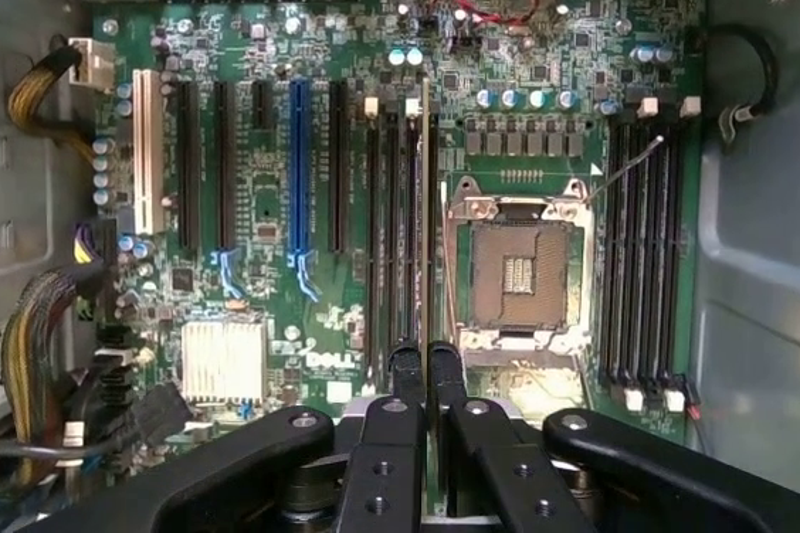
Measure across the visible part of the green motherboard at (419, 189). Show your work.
Actual size ≈ 31.5 cm
Opposite edges: (96, 179), (695, 199)
Size in the image = √((695 - 96)² + (199 - 179)²) = 599 px
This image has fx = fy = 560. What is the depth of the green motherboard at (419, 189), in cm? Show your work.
Depth = focal length × actual size / size in the image = 560 × 31.5 / 599 = 29.4 cm
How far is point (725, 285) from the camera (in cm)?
26.3
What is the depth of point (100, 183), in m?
0.297
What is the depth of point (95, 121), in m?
0.307
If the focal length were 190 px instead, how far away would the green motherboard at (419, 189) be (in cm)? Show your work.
Depth = focal length × actual size / size in the image = 190 × 31.5 / 599 = 10.0 cm
